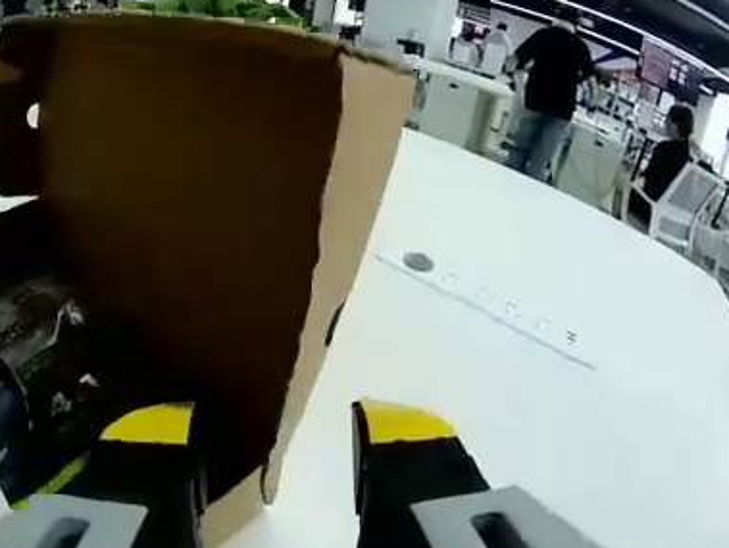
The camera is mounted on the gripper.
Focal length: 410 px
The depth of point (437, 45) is 4.87 m.
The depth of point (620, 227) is 0.81 m.
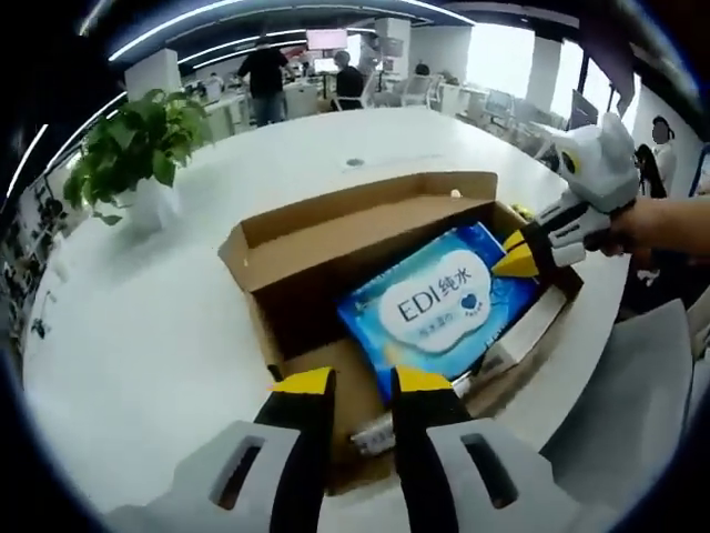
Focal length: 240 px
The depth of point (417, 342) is 0.18 m.
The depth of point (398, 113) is 0.88 m.
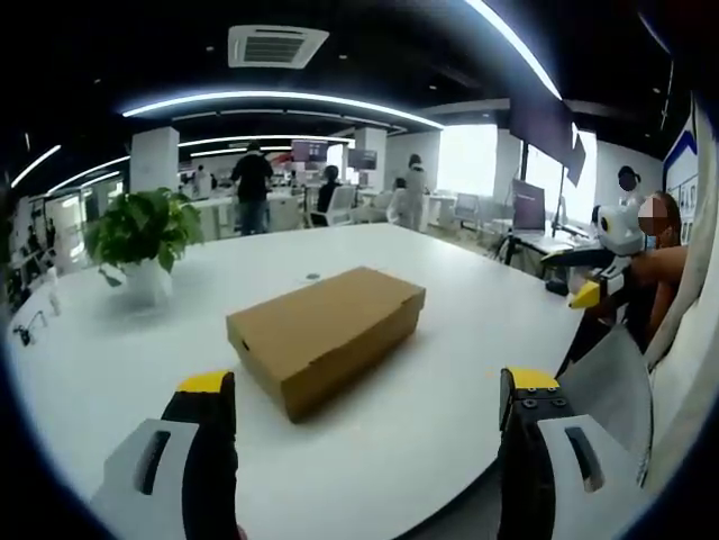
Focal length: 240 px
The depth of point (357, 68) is 2.91 m.
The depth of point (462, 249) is 1.01 m.
